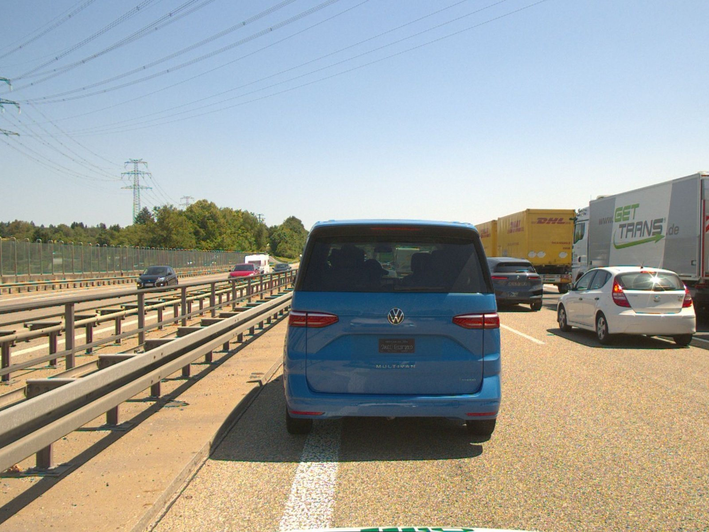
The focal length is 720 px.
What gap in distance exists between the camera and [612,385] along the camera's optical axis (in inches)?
357

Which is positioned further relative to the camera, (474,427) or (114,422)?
(114,422)

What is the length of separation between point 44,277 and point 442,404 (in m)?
54.3

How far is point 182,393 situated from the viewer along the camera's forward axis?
7.97m

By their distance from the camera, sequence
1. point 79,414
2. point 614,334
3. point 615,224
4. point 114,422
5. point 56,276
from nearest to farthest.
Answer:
1. point 79,414
2. point 114,422
3. point 614,334
4. point 615,224
5. point 56,276

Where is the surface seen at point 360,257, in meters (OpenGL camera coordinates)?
(0.05, 0.07, -5.75)

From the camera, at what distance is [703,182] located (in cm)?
1687

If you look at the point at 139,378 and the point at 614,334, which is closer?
the point at 139,378

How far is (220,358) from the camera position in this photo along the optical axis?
34.9ft

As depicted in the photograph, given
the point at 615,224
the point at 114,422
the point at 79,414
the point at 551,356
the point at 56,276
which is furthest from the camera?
the point at 56,276

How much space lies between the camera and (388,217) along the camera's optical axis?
6.04 metres

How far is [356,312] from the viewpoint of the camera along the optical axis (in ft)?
18.4

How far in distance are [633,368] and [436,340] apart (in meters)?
6.14

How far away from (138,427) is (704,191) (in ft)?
49.3

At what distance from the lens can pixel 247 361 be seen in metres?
10.5

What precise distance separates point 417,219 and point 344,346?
4.43 feet

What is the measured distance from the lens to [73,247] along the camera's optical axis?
197 ft

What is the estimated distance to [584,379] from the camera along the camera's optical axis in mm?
9462

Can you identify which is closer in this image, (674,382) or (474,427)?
(474,427)

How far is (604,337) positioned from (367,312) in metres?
9.53

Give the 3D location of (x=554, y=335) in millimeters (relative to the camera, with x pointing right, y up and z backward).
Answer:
(4351, -1439, -15452)

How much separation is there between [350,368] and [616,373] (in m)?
5.89

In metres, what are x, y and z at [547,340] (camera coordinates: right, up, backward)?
(3.91, -1.44, -14.37)
